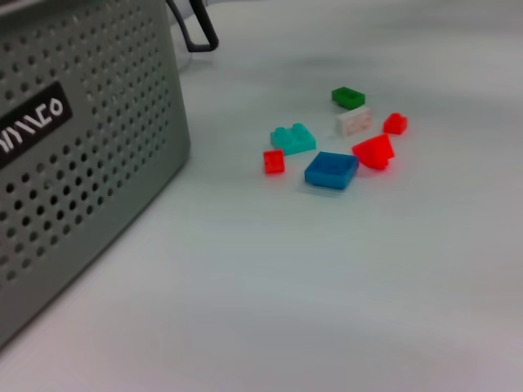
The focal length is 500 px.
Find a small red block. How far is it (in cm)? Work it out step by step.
Location: (273, 158)
Endpoints: (273, 150), (275, 172)
Size in the image = sqrt((275 - 273)**2 + (172 - 150)**2) = 22 px
Actual size ~ 1.7 cm
Depth = focal length * actual size / size in the image = 500 * 1.7 / 22 = 38.6 cm
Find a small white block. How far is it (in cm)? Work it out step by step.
Location: (355, 122)
Endpoints: (336, 128), (372, 115)
Size in the image = sqrt((372 - 336)**2 + (128 - 115)**2) = 38 px
Actual size ~ 3.3 cm
Depth = focal length * actual size / size in the image = 500 * 3.3 / 38 = 43.4 cm
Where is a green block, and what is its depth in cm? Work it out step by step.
Location: (349, 98)
Endpoints: (332, 93), (364, 104)
Size in the image = sqrt((364 - 332)**2 + (104 - 93)**2) = 34 px
Actual size ~ 3.3 cm
Depth = focal length * actual size / size in the image = 500 * 3.3 / 34 = 48.5 cm
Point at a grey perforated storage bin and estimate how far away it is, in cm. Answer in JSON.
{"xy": [106, 144], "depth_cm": 31.1}
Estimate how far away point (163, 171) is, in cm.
37.9
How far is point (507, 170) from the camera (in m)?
0.36
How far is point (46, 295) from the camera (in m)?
0.28
